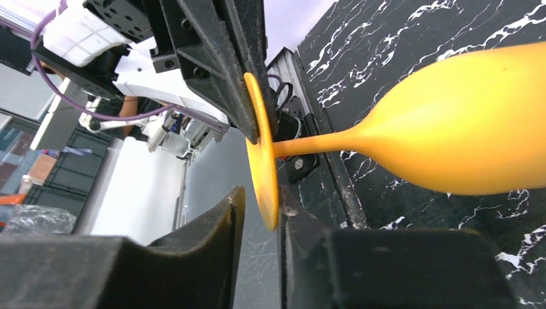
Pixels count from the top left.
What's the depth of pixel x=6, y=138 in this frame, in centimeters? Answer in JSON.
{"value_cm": 224.5}
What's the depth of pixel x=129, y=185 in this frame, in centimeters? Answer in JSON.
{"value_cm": 239.3}
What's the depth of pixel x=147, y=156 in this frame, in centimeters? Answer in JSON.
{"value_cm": 268.8}
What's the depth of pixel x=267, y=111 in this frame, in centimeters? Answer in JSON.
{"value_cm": 14.1}
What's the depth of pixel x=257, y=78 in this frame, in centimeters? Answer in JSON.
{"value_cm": 13.8}
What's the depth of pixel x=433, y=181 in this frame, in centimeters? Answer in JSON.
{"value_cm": 13.8}
